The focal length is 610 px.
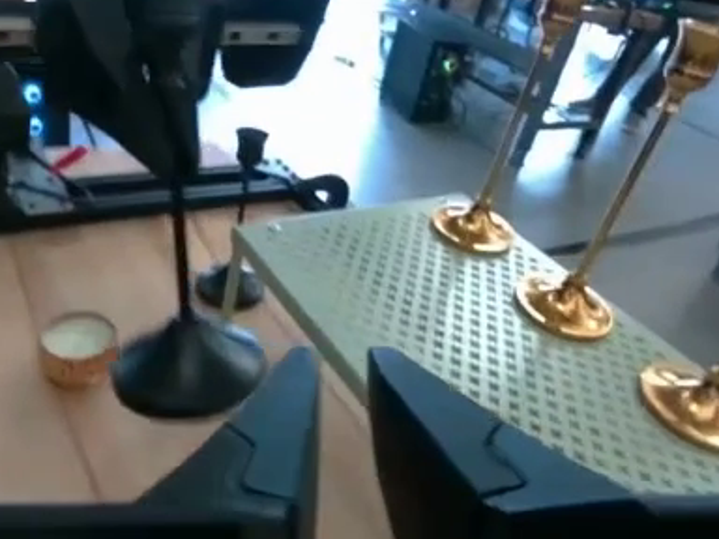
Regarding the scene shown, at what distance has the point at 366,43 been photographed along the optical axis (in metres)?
4.513

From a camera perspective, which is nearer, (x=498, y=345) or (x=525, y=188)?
(x=498, y=345)

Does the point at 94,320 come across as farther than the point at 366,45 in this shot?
No

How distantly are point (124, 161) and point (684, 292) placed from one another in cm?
248.9

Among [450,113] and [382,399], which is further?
[450,113]

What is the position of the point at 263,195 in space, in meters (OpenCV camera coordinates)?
(-0.124, -0.094, 0.767)

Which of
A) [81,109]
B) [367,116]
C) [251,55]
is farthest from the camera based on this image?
[367,116]

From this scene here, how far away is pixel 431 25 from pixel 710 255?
6.289ft

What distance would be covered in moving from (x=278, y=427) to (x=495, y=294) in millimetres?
379

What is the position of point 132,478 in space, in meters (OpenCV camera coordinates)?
(-0.159, 0.146, 0.410)

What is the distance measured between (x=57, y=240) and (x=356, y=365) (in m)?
0.422

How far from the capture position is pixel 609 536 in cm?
4.1

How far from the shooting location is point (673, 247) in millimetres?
2970

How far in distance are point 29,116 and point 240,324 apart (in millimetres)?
285

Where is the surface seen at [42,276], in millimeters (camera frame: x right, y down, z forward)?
(-304, 6, 556)

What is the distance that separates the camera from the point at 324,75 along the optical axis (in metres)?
4.085

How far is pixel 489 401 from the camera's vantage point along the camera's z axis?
0.344 meters

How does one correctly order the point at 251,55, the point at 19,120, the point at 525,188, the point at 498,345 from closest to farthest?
the point at 251,55
the point at 498,345
the point at 19,120
the point at 525,188

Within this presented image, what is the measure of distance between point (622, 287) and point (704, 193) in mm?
1516

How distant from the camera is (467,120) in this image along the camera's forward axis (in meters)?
3.761

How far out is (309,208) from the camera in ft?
2.557

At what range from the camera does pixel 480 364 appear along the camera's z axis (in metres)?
0.371

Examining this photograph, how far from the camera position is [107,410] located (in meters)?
0.450
